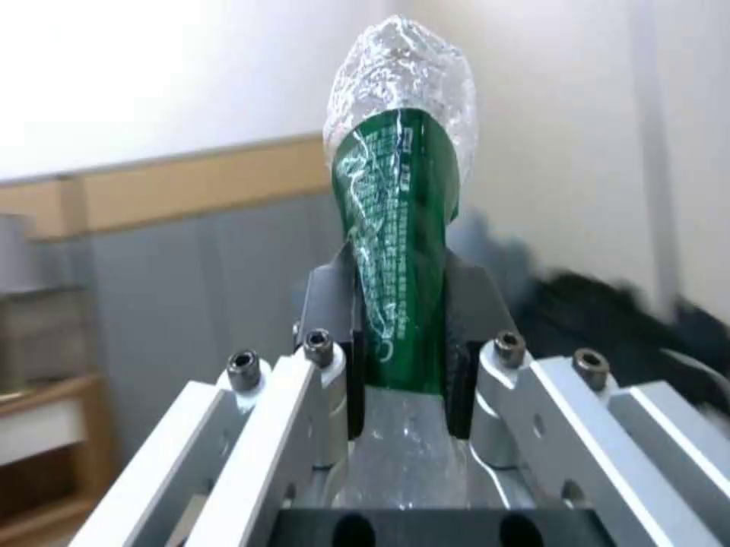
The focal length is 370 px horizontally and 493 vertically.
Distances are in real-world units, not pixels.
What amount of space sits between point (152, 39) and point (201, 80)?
0.704ft

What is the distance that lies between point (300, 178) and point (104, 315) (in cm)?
97.9

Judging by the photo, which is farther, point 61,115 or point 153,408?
point 153,408

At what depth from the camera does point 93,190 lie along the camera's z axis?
5.092 ft

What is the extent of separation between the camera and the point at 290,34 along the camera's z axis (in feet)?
5.46

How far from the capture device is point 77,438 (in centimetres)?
145.7

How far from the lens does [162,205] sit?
63.91 inches

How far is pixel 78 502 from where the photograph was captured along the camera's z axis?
4.884 ft

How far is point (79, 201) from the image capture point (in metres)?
1.53

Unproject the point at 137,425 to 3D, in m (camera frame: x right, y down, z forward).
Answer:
(-1.045, 0.512, 1.687)

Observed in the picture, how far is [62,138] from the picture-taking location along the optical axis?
56.91 inches

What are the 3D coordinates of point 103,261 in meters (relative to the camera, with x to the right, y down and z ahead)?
(-1.146, -0.048, 1.611)

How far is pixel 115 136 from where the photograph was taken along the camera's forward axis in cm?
152.5

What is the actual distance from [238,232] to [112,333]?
2.100ft

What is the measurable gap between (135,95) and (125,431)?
1106 mm

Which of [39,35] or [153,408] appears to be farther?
[153,408]

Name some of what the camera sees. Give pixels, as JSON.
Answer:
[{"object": "green label", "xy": [395, 250]}]
